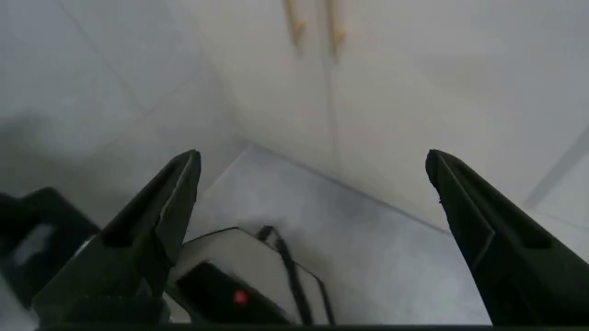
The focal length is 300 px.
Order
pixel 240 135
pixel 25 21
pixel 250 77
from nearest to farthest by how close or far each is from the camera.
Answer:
1. pixel 25 21
2. pixel 250 77
3. pixel 240 135

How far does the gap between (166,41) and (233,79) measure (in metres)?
0.190

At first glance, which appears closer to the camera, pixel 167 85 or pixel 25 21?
pixel 25 21

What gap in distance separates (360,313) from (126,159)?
2.430ft

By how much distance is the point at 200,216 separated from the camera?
41.04 inches

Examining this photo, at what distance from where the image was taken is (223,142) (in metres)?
1.049

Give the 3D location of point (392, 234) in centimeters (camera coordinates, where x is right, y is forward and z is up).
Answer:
(28.9, 86.9, -20.4)

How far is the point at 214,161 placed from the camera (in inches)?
41.35

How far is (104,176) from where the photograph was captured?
77.4 centimetres

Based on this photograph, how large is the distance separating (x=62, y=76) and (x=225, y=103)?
0.449 metres

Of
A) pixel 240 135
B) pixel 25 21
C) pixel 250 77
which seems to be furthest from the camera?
pixel 240 135

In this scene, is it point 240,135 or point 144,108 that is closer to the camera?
point 144,108

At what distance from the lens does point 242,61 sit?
0.741m

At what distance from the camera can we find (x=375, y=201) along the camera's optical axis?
931 mm

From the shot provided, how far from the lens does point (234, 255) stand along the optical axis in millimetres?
711

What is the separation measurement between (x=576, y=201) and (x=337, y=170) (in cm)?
52.5

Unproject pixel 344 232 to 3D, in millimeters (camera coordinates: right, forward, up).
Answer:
(156, 902, -203)

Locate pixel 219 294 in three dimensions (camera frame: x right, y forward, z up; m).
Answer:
(-0.160, 0.653, -0.284)

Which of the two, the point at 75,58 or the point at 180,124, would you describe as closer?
the point at 75,58

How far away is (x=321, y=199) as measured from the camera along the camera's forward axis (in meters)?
0.972

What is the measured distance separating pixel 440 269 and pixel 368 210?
24.9cm

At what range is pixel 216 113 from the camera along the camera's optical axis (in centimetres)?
97.7

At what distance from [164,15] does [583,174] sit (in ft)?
2.863
